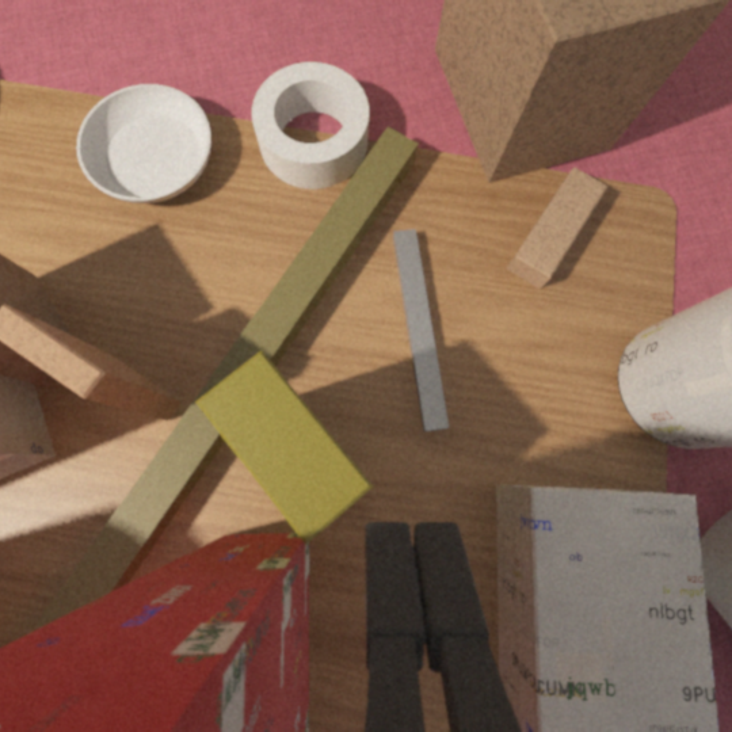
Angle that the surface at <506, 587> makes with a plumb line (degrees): 0°
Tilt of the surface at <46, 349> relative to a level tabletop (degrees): 0°
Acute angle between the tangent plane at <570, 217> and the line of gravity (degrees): 90°
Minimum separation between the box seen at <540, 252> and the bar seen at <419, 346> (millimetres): 38mm
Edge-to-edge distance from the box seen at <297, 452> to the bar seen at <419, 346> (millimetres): 31mm
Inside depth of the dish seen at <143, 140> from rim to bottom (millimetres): 10mm
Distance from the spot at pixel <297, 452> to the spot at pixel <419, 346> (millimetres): 94mm
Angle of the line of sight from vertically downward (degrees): 12°
